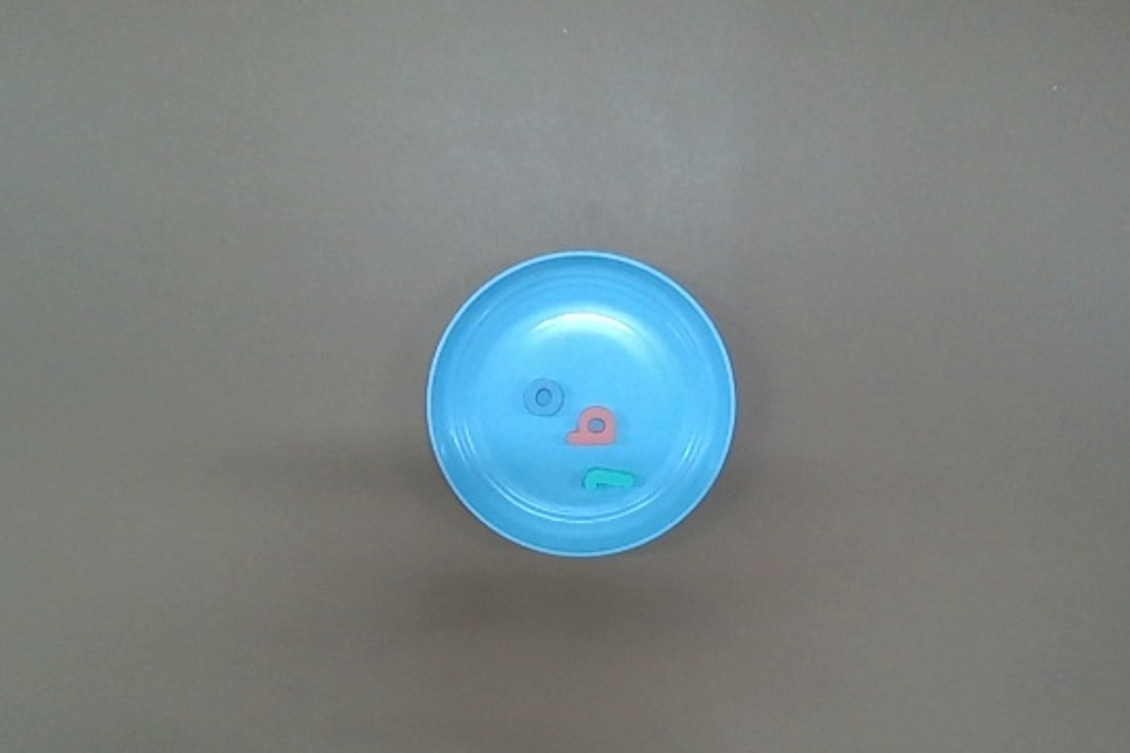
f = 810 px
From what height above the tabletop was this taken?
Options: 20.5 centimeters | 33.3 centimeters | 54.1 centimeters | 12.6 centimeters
54.1 centimeters
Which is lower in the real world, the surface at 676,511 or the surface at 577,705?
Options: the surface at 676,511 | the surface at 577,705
the surface at 577,705
